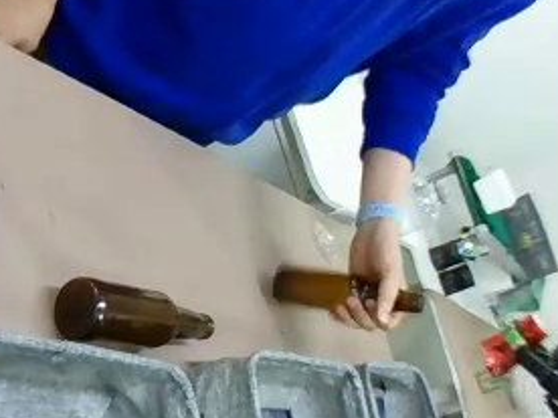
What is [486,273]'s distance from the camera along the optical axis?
7.921ft

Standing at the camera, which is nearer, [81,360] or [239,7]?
[81,360]

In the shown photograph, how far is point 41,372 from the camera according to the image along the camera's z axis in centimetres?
49.7

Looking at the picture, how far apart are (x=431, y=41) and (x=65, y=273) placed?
601mm

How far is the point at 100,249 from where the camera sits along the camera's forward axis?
2.239 feet

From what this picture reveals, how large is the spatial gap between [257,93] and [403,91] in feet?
0.70

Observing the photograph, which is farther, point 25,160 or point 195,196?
point 195,196

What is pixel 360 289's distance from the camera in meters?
0.94

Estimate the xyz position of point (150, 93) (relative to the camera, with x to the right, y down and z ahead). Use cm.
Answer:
(-15.9, -14.7, 91.1)

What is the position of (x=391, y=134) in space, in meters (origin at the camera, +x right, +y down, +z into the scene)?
(0.154, -0.103, 0.994)

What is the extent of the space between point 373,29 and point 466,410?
1.36 meters

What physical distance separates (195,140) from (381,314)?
0.34 metres

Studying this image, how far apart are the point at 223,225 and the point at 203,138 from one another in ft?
0.43

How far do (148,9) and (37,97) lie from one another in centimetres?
22.1

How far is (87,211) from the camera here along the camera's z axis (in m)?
0.69

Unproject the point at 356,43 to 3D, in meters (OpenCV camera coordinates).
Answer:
(0.099, -0.205, 0.893)

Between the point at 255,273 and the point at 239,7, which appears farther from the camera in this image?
the point at 255,273

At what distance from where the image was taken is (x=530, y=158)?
385.7 centimetres

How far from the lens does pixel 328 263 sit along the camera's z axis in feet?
3.95

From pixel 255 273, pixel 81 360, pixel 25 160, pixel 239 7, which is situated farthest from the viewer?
pixel 255 273

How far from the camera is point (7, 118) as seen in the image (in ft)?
2.09

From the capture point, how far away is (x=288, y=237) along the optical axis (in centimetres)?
109.5

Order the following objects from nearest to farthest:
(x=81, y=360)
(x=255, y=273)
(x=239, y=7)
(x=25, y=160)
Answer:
(x=81, y=360), (x=25, y=160), (x=239, y=7), (x=255, y=273)
